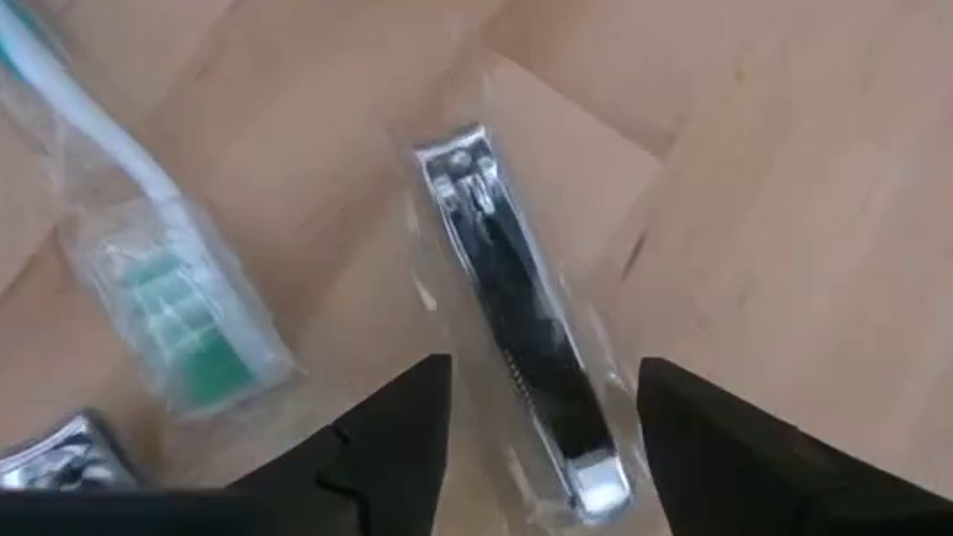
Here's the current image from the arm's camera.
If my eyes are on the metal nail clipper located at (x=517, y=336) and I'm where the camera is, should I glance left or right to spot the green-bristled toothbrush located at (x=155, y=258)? left
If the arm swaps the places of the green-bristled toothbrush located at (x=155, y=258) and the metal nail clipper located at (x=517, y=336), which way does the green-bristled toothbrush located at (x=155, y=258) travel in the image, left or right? right
